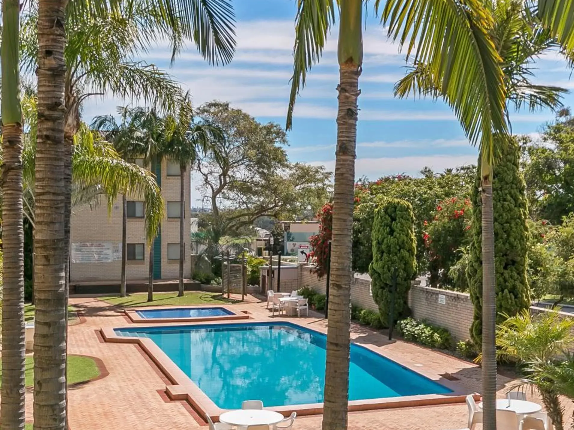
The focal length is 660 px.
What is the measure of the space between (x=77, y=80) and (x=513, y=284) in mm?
12439

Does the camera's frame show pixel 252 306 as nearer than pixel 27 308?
No

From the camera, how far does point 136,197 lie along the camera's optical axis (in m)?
38.5

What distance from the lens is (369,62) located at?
24.7ft

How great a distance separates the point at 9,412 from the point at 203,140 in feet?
95.8

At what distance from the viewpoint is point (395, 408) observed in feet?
50.8

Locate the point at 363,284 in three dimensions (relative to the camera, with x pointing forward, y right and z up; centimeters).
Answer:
(2814, 323, -292)

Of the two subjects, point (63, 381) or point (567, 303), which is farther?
point (567, 303)

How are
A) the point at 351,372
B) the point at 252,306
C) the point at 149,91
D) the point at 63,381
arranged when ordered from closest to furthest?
the point at 63,381 → the point at 149,91 → the point at 351,372 → the point at 252,306

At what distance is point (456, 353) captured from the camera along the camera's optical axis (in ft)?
68.6

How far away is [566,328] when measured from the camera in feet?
32.2

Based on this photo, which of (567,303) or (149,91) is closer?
(149,91)

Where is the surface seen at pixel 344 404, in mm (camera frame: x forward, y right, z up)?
(5815, 497, -1660)

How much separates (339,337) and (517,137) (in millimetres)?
16680

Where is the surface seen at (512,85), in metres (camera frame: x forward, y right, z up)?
(11.30, 3.84, 2.22)

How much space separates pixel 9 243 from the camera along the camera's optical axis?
6449mm

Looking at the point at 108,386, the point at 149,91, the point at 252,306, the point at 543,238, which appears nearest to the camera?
the point at 149,91

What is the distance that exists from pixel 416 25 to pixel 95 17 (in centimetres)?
378

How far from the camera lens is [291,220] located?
5171 cm

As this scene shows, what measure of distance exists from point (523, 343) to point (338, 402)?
4.86 meters

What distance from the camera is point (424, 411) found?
15.2 meters

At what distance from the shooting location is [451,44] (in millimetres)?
7420

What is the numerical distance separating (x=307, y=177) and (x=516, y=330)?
3654 centimetres
